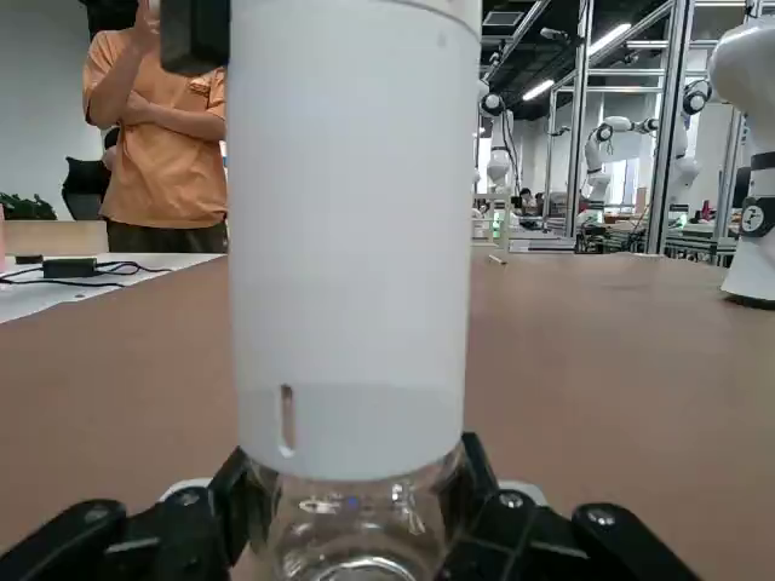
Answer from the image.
Please say distance from gripper finger tip until the bottle at pixel x=351, y=546. Answer in a sentence.
Answer: From the fingertips, the distance to the bottle at pixel x=351, y=546 comes to 44 mm.
Do you know how far the fingertips are from the lid at pixel x=351, y=230? Answer in a sentence.
Answer: Measured at the fingertips, my distance to the lid at pixel x=351, y=230 is 89 mm.
